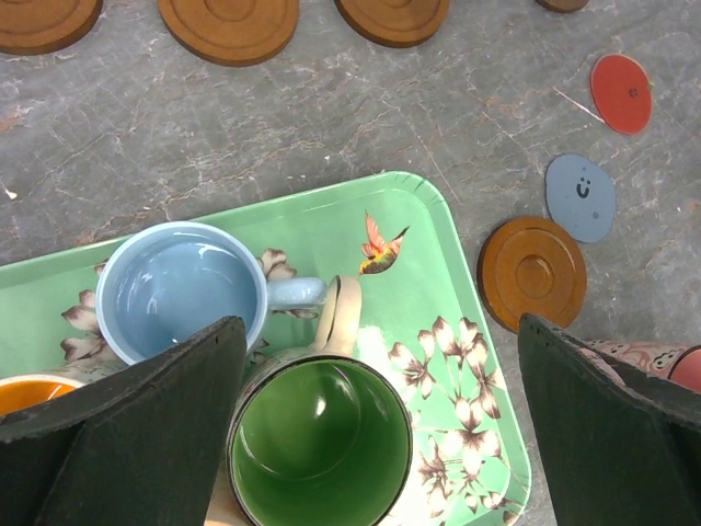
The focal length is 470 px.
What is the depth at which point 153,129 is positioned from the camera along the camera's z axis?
1.209 ft

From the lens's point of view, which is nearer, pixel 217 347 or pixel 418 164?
pixel 217 347

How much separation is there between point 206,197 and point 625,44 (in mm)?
460

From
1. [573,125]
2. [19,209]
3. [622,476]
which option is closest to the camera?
[622,476]

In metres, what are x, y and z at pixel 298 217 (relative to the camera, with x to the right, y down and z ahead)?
(-0.041, -0.036, 0.381)

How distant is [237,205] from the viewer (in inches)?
14.78

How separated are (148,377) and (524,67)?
46.5 centimetres

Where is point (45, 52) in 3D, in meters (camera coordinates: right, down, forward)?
(-0.220, -0.153, 0.357)

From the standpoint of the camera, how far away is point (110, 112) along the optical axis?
14.31 inches

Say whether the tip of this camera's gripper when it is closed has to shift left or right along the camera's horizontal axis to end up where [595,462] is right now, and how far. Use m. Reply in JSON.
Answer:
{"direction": "right", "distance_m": 0.040}

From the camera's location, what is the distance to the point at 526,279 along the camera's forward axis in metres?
0.418

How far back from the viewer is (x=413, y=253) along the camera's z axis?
0.399 m

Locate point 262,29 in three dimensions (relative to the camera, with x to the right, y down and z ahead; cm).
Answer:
(-7.1, -18.9, 38.7)

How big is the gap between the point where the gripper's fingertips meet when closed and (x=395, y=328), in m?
0.243

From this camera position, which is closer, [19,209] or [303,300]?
[303,300]

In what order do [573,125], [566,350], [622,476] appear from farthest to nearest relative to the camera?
[573,125]
[566,350]
[622,476]

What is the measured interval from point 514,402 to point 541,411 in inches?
12.31

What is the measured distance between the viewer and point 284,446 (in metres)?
0.347

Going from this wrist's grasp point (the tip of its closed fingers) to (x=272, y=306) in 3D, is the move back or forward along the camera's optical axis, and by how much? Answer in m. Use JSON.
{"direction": "forward", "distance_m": 0.153}

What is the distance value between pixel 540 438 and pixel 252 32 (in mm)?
374

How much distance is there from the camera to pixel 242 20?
0.385m

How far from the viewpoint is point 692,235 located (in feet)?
1.561

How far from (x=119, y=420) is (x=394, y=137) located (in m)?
0.366

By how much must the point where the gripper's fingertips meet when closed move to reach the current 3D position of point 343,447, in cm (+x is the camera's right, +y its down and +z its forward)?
(-1.4, 11.5, 19.6)

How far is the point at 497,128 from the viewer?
0.437 m

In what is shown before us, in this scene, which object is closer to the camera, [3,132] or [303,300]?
[303,300]

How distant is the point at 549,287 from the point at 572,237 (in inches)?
2.34
